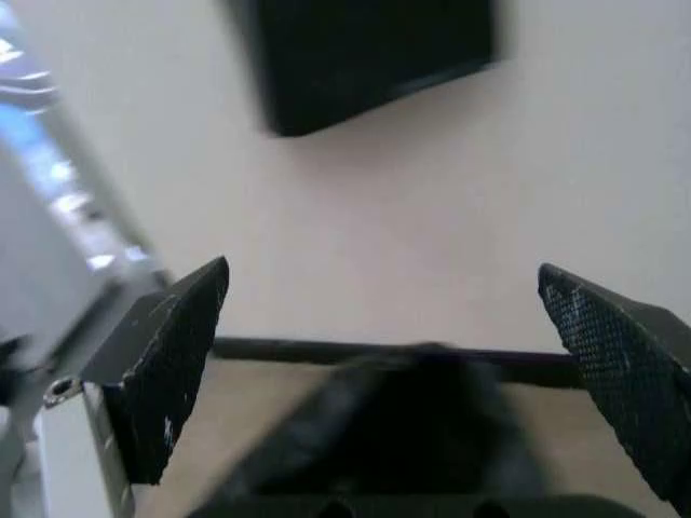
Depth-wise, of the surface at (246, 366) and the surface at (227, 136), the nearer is the surface at (227, 136).
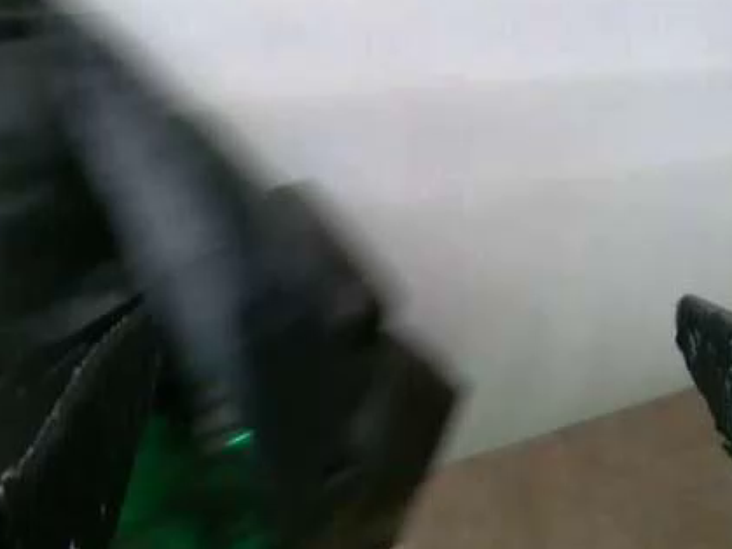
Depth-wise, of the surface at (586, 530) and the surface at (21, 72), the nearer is the surface at (21, 72).
